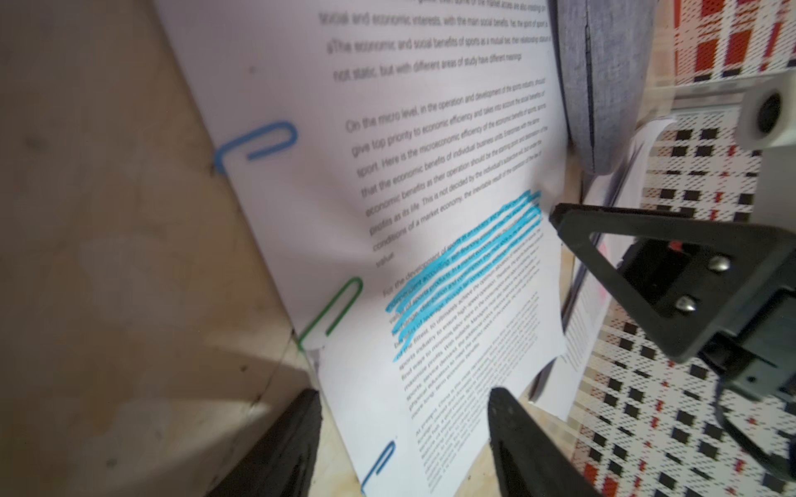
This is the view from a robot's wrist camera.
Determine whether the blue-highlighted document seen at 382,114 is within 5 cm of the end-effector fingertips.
No

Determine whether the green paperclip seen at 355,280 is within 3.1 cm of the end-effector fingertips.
No

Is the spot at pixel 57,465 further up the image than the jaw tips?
No

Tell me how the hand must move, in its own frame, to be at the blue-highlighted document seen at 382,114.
0.7 cm to the left, 8.3 cm up and 3.8 cm forward

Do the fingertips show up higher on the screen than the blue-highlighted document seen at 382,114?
No

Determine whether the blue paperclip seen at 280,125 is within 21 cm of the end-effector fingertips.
Yes

